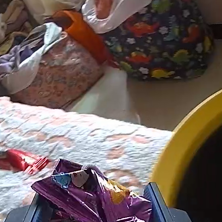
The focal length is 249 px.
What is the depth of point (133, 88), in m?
1.285
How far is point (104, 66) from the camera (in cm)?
159.5
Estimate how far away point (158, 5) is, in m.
0.883
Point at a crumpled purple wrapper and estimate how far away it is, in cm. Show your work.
Location: (96, 197)
Endpoints: (37, 192), (152, 205)
Size in the image = sqrt((152 - 37)**2 + (205 - 192)**2) = 116 px
Real size ~ 5.0 cm
Depth = focal length * real size / size in the image = 249 * 5.0 / 116 = 10.7 cm
